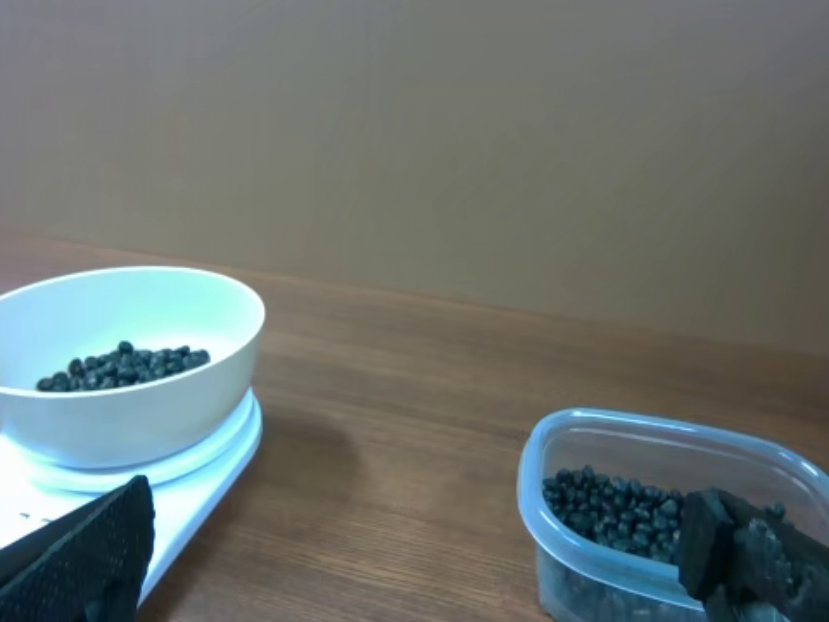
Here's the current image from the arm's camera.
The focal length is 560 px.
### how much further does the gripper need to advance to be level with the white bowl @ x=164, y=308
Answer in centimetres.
29.8 centimetres

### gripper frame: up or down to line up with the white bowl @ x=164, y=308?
down

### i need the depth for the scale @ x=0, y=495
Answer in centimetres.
30.4 centimetres

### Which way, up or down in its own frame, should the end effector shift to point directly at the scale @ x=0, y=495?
down

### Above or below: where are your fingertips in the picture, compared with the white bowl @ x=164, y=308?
below

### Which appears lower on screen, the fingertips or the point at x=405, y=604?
the point at x=405, y=604

